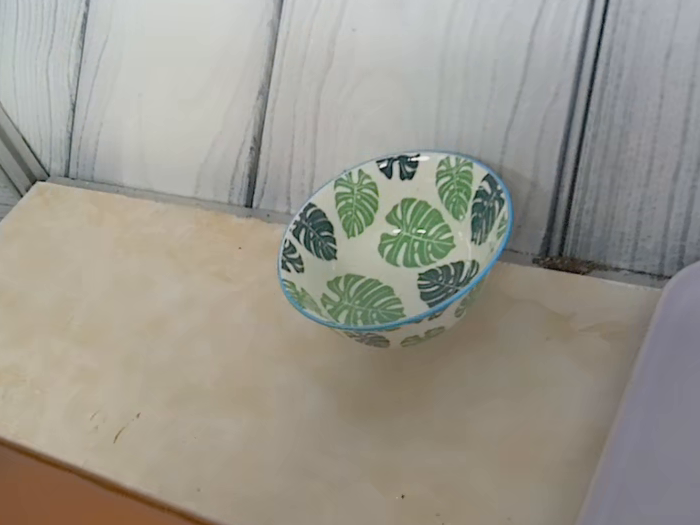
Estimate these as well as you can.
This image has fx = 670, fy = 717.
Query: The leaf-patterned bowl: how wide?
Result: 0.107 meters
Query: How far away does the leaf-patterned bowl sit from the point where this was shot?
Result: 0.398 meters
